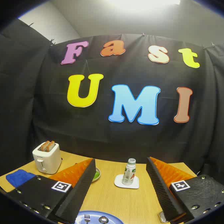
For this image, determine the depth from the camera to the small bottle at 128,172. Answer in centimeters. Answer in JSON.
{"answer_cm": 45.4}
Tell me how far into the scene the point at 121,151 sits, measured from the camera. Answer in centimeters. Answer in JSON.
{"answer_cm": 75.3}
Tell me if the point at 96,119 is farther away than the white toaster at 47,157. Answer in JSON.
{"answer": true}
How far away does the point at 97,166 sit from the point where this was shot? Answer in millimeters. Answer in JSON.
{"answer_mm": 672}
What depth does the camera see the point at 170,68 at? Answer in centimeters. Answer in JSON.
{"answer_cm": 70.1}
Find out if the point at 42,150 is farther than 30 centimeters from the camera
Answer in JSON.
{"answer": true}
